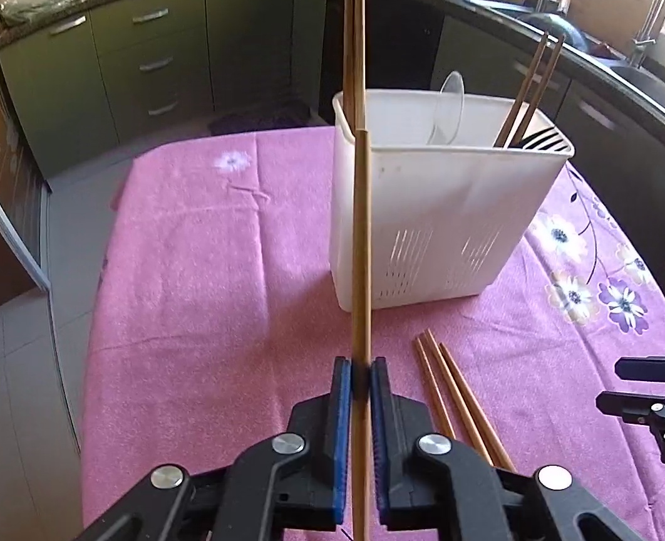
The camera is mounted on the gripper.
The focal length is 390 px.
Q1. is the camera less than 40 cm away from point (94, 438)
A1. yep

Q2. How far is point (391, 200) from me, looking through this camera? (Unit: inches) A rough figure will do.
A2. Looks like 8 in.

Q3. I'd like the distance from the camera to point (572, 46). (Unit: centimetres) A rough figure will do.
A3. Estimated at 74 cm.

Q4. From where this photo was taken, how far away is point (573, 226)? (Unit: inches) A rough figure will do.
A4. Close to 15 in.

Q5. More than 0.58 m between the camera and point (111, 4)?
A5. yep

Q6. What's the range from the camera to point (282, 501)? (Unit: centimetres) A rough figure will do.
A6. Roughly 7 cm.

